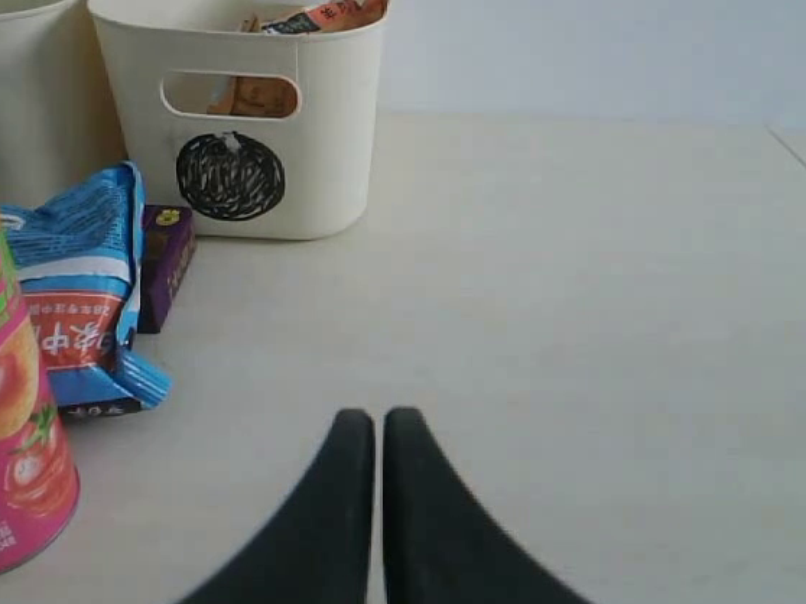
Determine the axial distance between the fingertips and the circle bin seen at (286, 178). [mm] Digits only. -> 332
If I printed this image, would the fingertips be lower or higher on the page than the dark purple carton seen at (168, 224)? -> lower
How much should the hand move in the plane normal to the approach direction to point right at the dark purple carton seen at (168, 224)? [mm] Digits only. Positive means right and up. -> (-129, -54)
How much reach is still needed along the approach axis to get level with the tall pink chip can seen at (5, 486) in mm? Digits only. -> 110
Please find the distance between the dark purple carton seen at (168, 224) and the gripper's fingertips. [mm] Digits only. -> 342
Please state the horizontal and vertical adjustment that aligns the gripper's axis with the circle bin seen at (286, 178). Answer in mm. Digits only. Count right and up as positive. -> (-59, -30)
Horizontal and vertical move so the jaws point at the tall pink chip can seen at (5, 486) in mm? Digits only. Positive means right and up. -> (-133, -89)
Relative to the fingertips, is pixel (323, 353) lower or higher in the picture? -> higher
